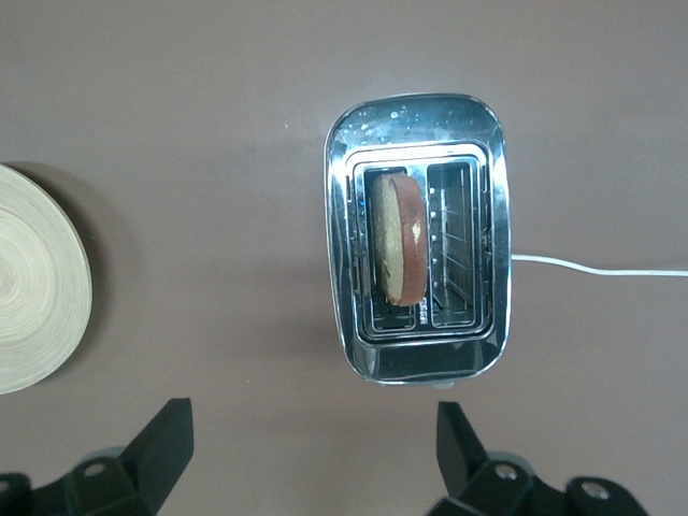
Prompt: Would you say the toaster is wider than 20 cm?
Response: nope

Prompt: in the photo, does the bread have to go down or up to get to the toaster?
Response: up

